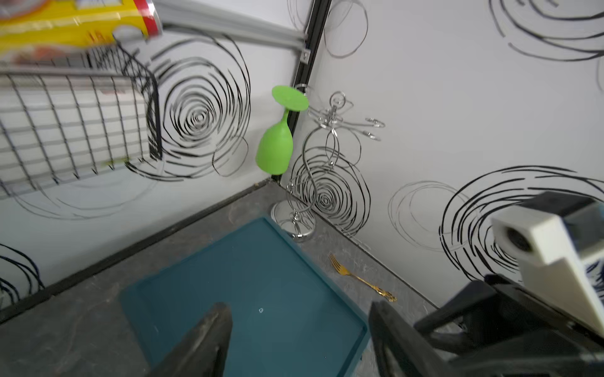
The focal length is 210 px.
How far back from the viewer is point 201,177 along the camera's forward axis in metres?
0.553

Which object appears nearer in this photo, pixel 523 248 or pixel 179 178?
pixel 523 248

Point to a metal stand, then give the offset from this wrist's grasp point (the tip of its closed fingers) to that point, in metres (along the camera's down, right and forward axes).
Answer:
(303, 209), offset (0.003, 0.011, 0.553)

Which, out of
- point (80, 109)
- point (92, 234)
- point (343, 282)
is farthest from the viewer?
point (343, 282)

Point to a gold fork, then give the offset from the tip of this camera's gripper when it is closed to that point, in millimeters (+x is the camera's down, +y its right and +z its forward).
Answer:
[360, 277], offset (169, 162, 478)

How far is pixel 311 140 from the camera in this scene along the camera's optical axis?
70.7 cm

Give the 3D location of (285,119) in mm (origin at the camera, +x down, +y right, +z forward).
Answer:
(-141, -31, 448)

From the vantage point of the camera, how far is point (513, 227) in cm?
15.0

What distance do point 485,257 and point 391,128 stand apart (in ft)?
1.244

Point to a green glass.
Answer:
[276, 147]

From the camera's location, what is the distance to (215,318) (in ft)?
0.261

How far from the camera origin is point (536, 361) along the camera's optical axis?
0.132 metres

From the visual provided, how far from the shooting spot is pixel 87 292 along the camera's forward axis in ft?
1.235

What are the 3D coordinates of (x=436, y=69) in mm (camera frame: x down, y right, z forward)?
(-246, 294, 454)

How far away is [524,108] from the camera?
15.76 inches

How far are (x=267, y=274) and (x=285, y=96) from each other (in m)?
0.305

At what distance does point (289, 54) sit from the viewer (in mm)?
583

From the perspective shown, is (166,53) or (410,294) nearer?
(166,53)

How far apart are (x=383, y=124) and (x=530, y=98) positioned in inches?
10.43

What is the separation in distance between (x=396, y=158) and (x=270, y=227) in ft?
1.381
